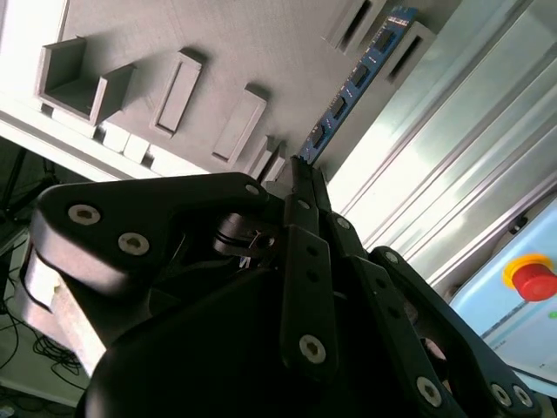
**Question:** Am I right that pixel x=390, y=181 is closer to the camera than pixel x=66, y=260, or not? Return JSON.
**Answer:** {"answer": false}

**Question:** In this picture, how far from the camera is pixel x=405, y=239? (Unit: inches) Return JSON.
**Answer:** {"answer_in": 12.0}

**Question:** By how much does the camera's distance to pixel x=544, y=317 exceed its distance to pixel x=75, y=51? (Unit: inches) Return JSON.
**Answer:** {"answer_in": 3.6}

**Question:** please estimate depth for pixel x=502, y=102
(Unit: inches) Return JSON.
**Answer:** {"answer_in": 9.4}

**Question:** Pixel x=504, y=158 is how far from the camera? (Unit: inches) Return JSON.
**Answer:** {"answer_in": 10.3}

